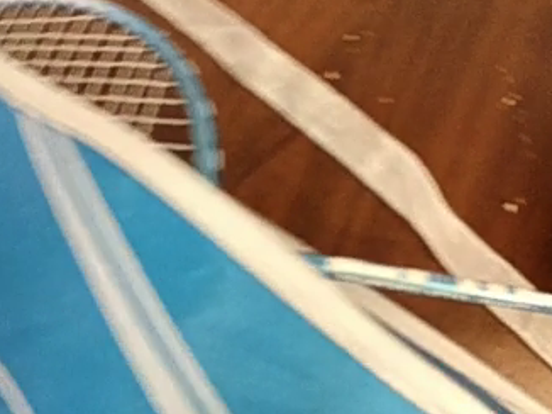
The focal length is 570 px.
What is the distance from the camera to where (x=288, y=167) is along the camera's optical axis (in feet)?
0.72

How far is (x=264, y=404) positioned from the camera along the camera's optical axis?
0.16 m

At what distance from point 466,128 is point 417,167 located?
0.095ft

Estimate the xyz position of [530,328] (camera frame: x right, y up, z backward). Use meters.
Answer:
(0.094, -0.043, -0.193)

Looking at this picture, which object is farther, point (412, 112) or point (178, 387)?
point (412, 112)

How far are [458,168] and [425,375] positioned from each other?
90mm

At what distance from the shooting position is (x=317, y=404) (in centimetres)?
16.1

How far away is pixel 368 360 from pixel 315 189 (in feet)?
0.24

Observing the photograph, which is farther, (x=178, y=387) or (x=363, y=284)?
(x=363, y=284)

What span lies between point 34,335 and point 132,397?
0.124ft

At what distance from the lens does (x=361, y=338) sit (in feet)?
0.55

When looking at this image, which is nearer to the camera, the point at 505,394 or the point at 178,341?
the point at 178,341

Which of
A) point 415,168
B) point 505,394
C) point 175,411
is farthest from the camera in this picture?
point 415,168

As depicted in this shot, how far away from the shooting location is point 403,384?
6.39 inches

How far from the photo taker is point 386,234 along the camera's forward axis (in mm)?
209

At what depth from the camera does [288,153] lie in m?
0.22

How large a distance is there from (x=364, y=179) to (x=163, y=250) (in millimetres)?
85

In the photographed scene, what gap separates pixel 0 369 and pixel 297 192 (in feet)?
0.40

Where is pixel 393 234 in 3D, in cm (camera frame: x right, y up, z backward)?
(4.4, -1.0, -20.9)

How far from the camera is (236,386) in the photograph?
161 millimetres

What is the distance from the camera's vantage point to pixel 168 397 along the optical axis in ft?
0.52

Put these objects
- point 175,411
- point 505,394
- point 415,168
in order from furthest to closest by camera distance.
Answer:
point 415,168, point 505,394, point 175,411

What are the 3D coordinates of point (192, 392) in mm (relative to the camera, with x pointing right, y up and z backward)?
(-25, -54, -160)
